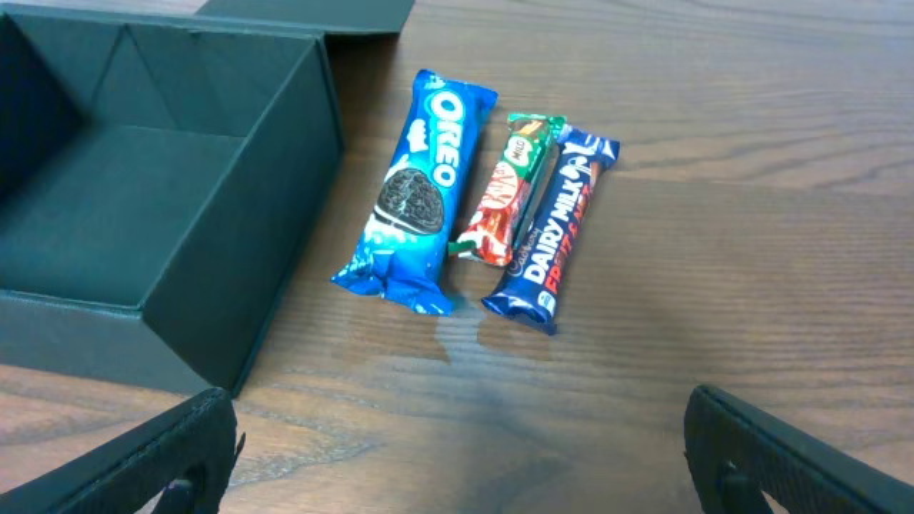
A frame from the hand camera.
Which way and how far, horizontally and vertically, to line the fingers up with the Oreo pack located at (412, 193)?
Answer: Move 22 mm left and 2 mm up to align with the Oreo pack located at (412, 193).
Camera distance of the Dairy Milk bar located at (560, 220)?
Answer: It's about 249 mm away.
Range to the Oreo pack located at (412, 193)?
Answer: Maybe 234 mm.
